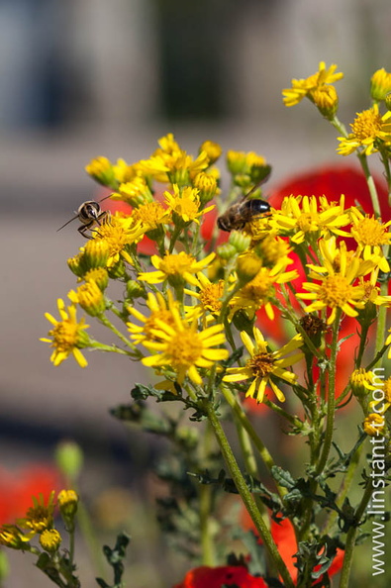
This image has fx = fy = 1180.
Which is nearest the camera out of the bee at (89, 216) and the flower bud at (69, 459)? The bee.
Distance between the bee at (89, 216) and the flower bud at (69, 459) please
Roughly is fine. 3 in.
